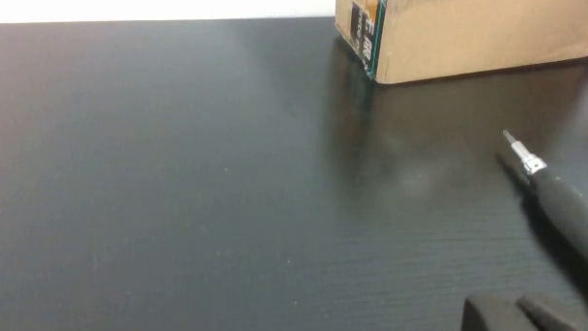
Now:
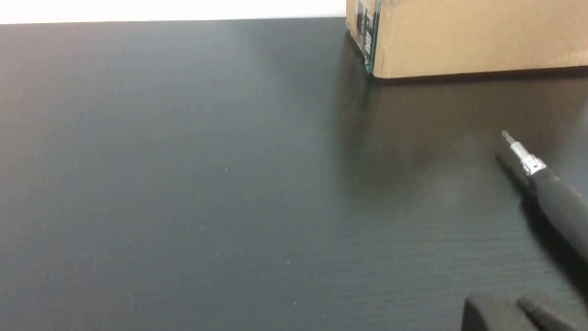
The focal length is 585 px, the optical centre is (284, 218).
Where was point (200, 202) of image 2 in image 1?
[197, 207]
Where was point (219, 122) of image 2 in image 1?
[216, 126]
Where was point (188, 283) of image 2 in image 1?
[184, 288]
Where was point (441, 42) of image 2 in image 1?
[439, 45]
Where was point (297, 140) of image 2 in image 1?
[294, 144]
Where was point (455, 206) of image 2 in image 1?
[451, 211]
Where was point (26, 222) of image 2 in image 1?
[24, 227]
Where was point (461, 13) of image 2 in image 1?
[459, 16]
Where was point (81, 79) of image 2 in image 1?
[80, 83]
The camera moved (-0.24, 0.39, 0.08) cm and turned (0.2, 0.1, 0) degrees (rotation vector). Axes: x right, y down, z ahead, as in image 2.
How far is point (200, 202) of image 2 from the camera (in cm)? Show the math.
Same point in image 1: (197, 207)
Lens distortion: small
With the camera's turn undone = (197, 207) rotated by (-0.2, -0.1, 0) degrees = (196, 209)
Shift in y = 209 − 202 = 7 px, too small to triangulate
Depth ≈ 34.6 cm
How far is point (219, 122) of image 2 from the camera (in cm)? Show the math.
Same point in image 1: (216, 126)
Lens distortion: small
With the camera's turn undone = (216, 126) rotated by (-0.2, -0.1, 0) degrees = (215, 128)
Shift in y = 128 − 122 = 6 px, too small to triangulate
Depth ≈ 41.5 cm
